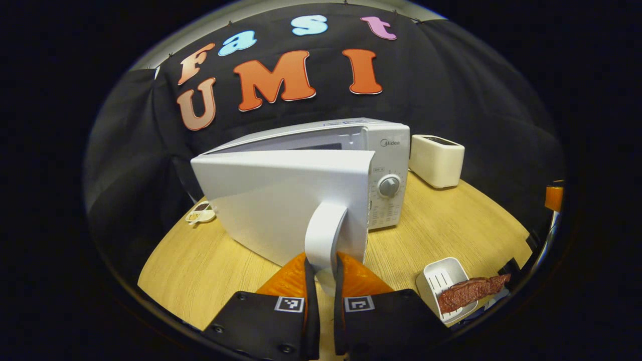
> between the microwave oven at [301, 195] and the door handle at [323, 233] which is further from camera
microwave oven
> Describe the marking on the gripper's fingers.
Each finger has a square black-and-white marker on it.
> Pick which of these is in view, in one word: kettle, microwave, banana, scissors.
Microwave
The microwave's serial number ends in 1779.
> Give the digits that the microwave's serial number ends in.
The microwave's serial number ends in 1779.
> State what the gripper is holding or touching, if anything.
The gripper's fingers are at the white handle of the open microwave door.
